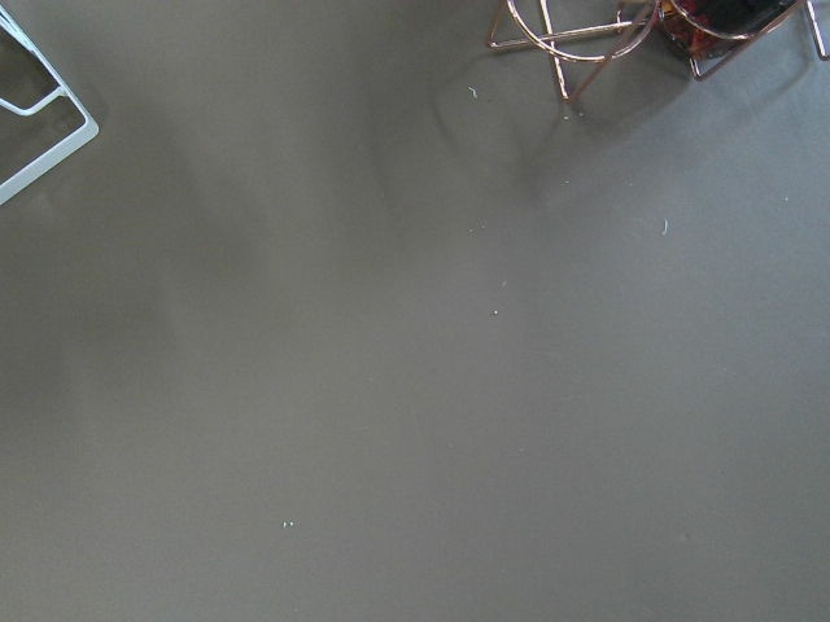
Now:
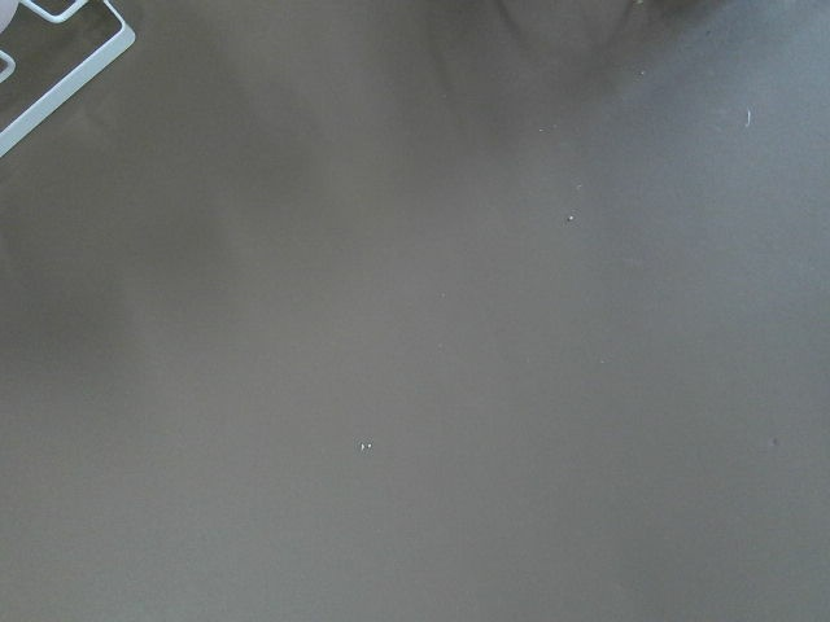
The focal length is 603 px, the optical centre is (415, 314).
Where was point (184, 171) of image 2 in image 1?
[134, 253]
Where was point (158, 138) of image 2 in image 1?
[112, 221]
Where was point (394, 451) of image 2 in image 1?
[316, 530]
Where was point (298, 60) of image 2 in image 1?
[248, 157]
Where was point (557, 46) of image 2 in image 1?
[488, 154]
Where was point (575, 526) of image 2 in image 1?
[490, 613]
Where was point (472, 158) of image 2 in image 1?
[405, 253]
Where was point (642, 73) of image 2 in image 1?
[567, 182]
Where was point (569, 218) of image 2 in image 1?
[494, 312]
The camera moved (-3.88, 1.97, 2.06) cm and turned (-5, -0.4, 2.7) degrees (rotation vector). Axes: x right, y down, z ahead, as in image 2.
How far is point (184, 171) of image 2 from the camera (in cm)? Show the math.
In image 1: (134, 253)
Lens distortion: small
Corrected for the turn = (134, 253) rotated by (5, 0.4, -2.7) degrees = (132, 213)
Parallax in x = 132 - 184 = -52 px
Pixels from centre = 132 - 415 = -283 px
Depth = (focal length · move right - pixels from centre · move ahead) / parallax = (603 · (-3.88) - (-283) · 2.06) / (-52) = (-2339.64 - (-582.98)) / (-52) = -1756.66 / (-52) = 33.8 cm
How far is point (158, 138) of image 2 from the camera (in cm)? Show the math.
In image 1: (112, 221)
Lens distortion: small
Corrected for the turn = (112, 221) rotated by (5, 0.4, -2.7) degrees = (107, 181)
Parallax in x = 107 - 158 = -51 px
Pixels from centre = 107 - 415 = -308 px
Depth = (focal length · move right - pixels from centre · move ahead) / parallax = (603 · (-3.88) - (-308) · 2.06) / (-51) = (-2339.64 - (-634.48)) / (-51) = -1705.16 / (-51) = 33.4 cm
